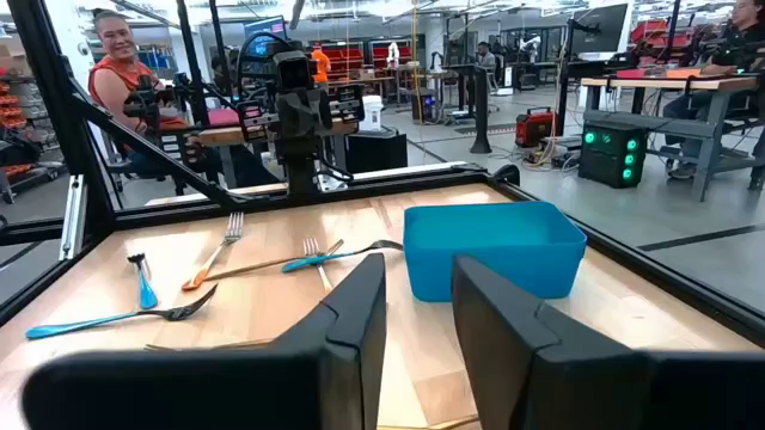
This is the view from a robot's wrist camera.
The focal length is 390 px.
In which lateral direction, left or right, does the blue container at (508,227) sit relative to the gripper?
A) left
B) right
B
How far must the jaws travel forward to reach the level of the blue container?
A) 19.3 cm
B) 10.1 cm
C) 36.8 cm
C
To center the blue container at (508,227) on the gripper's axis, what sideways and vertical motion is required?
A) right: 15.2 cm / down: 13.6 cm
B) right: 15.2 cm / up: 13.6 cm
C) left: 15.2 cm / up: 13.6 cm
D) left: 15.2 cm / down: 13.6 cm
A
